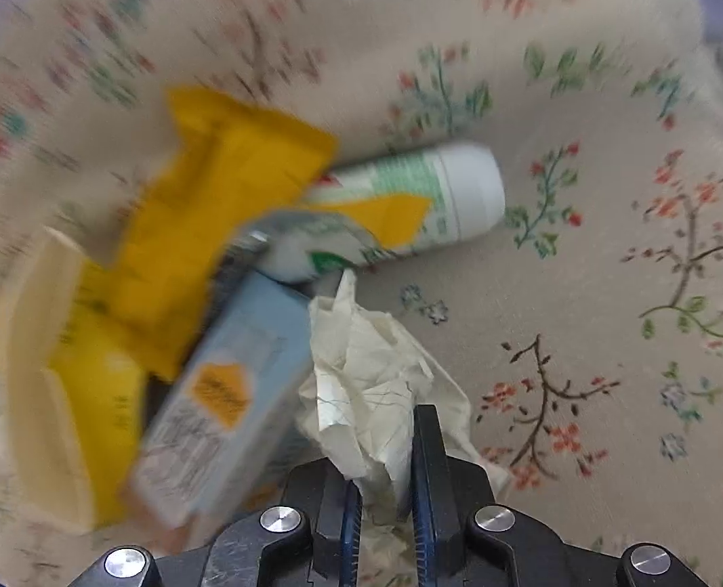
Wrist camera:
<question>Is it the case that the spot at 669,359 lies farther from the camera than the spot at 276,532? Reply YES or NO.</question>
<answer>YES</answer>
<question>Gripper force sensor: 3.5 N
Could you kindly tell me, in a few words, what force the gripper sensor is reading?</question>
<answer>3.5 N</answer>
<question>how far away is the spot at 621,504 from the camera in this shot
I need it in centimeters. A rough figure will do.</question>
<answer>Estimated at 11 centimetres.</answer>
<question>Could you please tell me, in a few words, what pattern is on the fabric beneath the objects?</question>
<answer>Floral sprigs and branches</answer>
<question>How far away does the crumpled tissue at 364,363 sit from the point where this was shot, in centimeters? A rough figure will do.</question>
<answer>Close to 11 centimetres.</answer>
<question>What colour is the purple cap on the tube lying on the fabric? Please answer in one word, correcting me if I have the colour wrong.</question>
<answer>White</answer>
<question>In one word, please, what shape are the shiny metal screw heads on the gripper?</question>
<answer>Round</answer>
